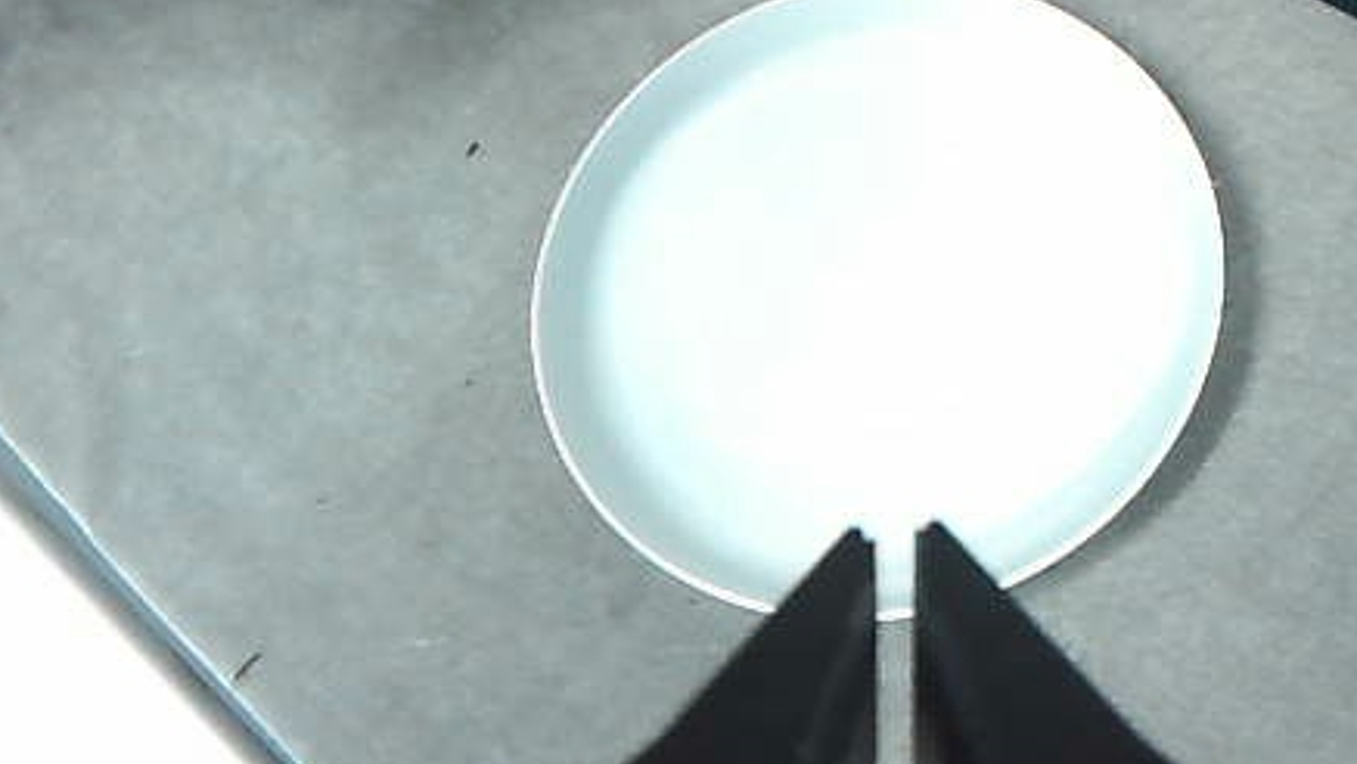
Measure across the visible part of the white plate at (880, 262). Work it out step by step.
Actual size ≈ 18.6 cm
Edges: (540, 394), (1213, 196)
Size in pixels = √((1213 − 540)² + (394 − 196)²) = 702 px
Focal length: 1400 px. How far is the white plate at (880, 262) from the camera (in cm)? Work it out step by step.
Depth = focal length × actual size ÷ size in pixels = 1400 × 18.6 ÷ 702 = 37.1 cm
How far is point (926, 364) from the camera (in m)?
0.372
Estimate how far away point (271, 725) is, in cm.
36.8
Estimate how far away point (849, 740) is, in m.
0.097
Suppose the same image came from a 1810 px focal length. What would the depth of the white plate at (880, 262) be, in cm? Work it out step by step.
Depth = focal length × actual size ÷ size in pixels = 1810 × 18.6 ÷ 702 = 48.0 cm
